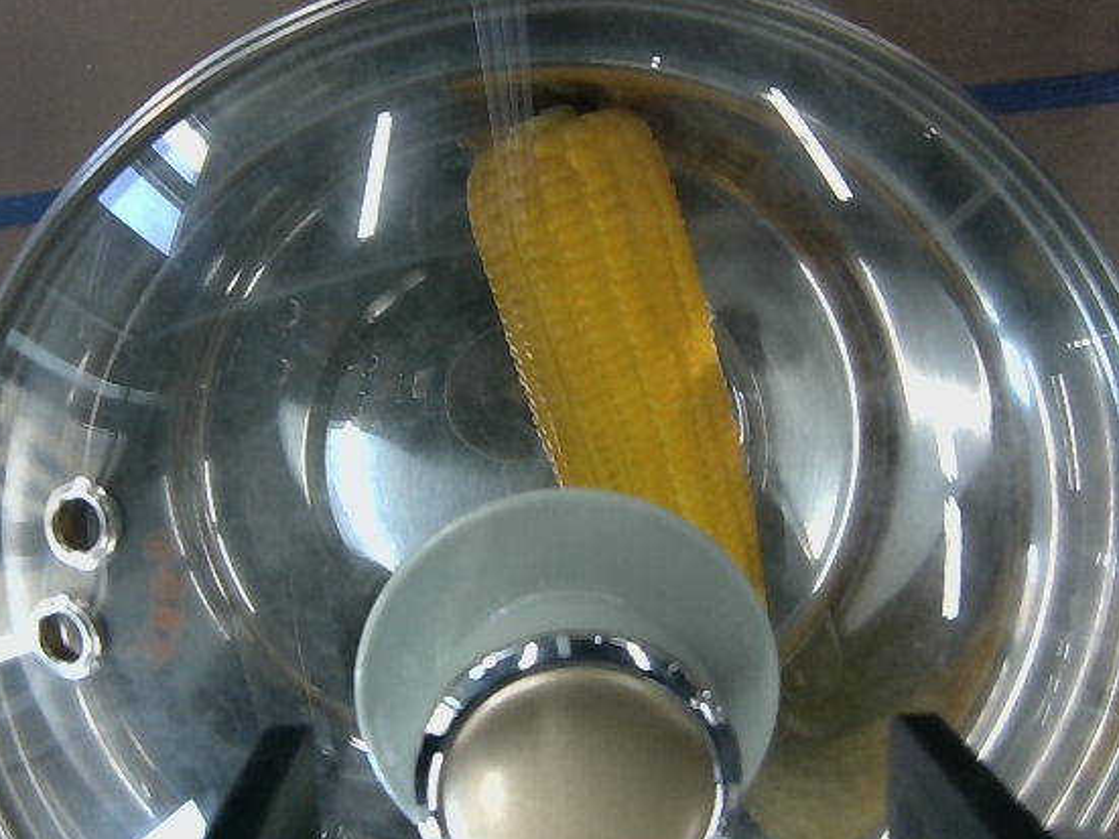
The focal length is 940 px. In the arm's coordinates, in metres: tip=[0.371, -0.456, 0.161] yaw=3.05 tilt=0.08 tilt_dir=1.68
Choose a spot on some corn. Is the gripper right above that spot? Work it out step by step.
Corn: pixel (575, 216)
Where the gripper would land: (595, 736)
Offset right in the image ≈ 0.001 m
Offset up in the image ≈ 0.088 m
Image right, in the arm's axes = (cos(yaw), sin(yaw)) = (cos(3.05), sin(3.05)) = (-0.996, 0.091)
Image up, in the arm's axes = (-sin(yaw), cos(yaw)) = (-0.091, -0.996)
Move = offset right × image right + offset up × image up = 0.001 × (-0.996, 0.091) + 0.088 × (-0.091, -0.996) = (-0.009, -0.088) m
Goal = tip + move = (0.371, -0.456) + (-0.009, -0.088) = (0.362, -0.544) m
Distance to move = √((-0.009)² + (-0.088)²) = 0.088 m
Lined up (within 0.02 m)? 0.088 ≥ 0.02, so no
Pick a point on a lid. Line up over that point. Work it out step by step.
Lid: pixel (242, 384)
Where the gripper would land: (595, 736)
Offset right in the image ≈ -0.086 m
Offset up in the image ≈ 0.045 m
Image right, in the arm's axes = (cos(yaw), sin(yaw)) = (cos(3.05), sin(3.05)) = (-0.996, 0.091)
Image up, in the arm's axes = (-sin(yaw), cos(yaw)) = (-0.091, -0.996)
Move = offset right × image right + offset up × image up = -0.086 × (-0.996, 0.091) + 0.045 × (-0.091, -0.996) = (0.082, -0.053) m
Goal = tip + move = (0.371, -0.456) + (0.082, -0.053) = (0.453, -0.509) m
Distance to move = √(0.082² + (-0.053)²) = 0.098 m
Lined up before moving (within 0.02 m)? 0.098 ≥ 0.02, so no
